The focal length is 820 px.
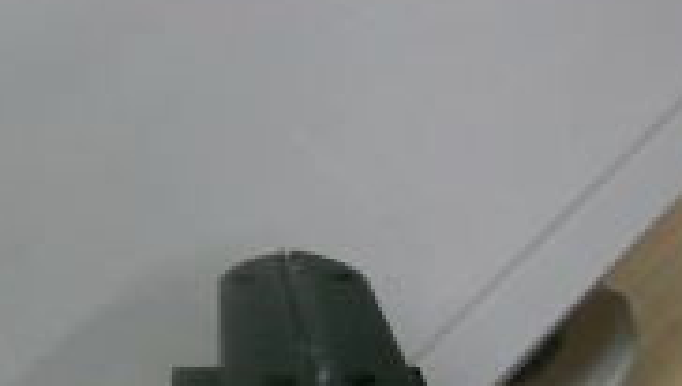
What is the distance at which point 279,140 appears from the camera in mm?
131

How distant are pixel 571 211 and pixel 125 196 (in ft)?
0.224

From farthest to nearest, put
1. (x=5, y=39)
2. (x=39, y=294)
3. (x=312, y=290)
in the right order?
(x=5, y=39)
(x=39, y=294)
(x=312, y=290)

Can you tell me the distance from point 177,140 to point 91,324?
3.3 cm

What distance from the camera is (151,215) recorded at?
4.80 inches

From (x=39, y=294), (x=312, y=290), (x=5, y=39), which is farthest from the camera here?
(x=5, y=39)

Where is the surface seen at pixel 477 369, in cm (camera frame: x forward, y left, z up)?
(11.6, -1.9, -2.5)

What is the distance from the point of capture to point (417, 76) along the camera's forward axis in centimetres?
14.1

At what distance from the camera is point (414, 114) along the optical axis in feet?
0.451

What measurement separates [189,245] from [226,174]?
1.4 centimetres

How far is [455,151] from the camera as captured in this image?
135mm

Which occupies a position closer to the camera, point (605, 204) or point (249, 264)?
point (249, 264)

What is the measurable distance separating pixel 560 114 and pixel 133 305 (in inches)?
2.97

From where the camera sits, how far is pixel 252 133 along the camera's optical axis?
0.132 metres

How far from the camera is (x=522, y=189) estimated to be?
132mm

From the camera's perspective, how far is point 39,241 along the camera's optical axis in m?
0.117

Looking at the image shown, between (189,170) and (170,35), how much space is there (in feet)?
0.089

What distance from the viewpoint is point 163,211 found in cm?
12.2

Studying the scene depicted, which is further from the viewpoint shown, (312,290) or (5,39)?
(5,39)

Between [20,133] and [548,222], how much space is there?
8.4 centimetres

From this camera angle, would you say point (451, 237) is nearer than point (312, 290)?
No

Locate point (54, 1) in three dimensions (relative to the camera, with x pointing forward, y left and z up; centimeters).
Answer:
(14.0, 5.0, 3.4)

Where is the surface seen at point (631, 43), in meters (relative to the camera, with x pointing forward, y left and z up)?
(0.150, -0.048, 0.025)
